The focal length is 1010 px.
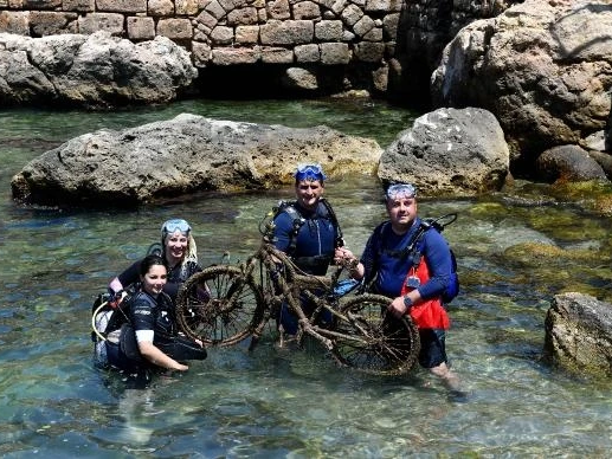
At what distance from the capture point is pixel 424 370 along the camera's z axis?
7586 mm

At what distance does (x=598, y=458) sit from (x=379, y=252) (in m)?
2.10

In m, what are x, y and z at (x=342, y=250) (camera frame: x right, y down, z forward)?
(0.28, 0.16, 7.77)

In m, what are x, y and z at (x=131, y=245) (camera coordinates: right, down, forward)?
(-1.90, 0.17, 10.99)

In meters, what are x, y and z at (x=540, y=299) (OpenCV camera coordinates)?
(2.19, 0.66, 9.42)

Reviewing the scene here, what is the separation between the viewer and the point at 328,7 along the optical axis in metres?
20.9

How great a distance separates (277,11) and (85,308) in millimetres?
12914

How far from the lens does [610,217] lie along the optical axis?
39.4 feet

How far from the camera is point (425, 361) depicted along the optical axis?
7.45 metres

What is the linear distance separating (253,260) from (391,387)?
4.61ft

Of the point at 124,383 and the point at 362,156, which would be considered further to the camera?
the point at 362,156

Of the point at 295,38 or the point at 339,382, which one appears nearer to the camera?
the point at 339,382

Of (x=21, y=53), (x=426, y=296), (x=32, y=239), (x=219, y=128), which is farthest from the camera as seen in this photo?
(x=21, y=53)

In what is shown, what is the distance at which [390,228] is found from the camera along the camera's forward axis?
24.2 ft

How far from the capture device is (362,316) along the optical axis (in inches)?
296

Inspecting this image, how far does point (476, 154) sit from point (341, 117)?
6.09 metres

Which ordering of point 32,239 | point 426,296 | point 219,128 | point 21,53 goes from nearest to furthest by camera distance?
point 426,296, point 32,239, point 219,128, point 21,53

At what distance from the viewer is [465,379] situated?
7.65 metres

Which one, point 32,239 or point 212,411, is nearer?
point 212,411

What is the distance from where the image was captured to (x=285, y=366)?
7.83 meters

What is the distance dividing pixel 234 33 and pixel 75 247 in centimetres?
1082

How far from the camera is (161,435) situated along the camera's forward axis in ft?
22.0

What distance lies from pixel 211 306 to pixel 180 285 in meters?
0.30
